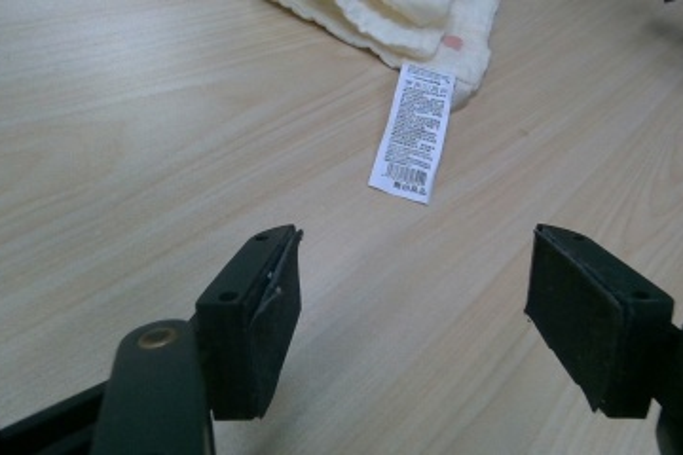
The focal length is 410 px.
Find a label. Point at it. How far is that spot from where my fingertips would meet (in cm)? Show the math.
Where the fingertips would meet: at (410, 255), depth ≈ 11.4 cm
Label: at (410, 148), depth ≈ 19.8 cm
Forward = object depth − fingertip depth = 19.8 − 11.4 = 8.4 cm
Right of the fingertips ≈ 0.7 cm
Down from the fingertips ≈ -4.5 cm
Distance = √(forward² + right² + down²) = √(8.4² + 0.7² + (-4.5)²) = 9.6 cm
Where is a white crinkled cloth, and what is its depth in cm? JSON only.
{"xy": [427, 33], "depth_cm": 25.9}
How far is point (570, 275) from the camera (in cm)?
8.2
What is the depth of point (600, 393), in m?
0.07
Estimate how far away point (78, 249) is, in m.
0.14
